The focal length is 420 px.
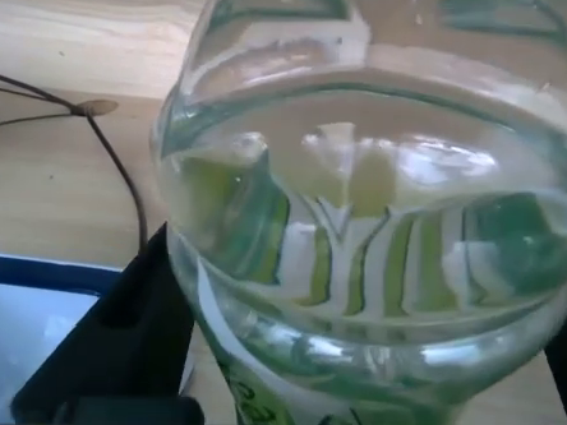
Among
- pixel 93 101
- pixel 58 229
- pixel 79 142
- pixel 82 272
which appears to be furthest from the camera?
pixel 93 101

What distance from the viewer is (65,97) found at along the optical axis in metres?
0.519

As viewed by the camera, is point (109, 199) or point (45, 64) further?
point (45, 64)

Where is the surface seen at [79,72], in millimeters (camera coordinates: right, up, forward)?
(-238, 166, 521)

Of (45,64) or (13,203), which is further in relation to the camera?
(45,64)

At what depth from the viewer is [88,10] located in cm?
47.1

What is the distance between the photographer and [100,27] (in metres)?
0.480

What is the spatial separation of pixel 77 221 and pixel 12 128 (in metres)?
0.202

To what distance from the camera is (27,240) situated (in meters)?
0.318

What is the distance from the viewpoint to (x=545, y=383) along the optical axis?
0.200 m

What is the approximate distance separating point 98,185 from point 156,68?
0.185 meters

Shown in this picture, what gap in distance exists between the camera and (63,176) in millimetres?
384

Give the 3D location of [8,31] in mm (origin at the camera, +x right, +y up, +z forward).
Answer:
(-311, 207, 513)

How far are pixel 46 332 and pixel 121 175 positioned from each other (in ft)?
0.777

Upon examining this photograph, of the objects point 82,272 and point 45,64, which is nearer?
point 82,272

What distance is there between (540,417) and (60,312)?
0.718 feet

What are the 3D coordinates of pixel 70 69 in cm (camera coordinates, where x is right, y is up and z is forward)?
(-24.8, 16.9, 52.2)

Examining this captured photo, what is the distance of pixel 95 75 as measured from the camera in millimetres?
517

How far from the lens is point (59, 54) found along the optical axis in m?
0.514

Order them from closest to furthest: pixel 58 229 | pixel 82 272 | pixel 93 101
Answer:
pixel 82 272 → pixel 58 229 → pixel 93 101

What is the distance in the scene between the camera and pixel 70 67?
52.0 centimetres

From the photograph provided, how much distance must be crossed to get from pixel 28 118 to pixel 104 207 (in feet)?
0.689

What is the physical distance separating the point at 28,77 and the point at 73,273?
0.463 metres
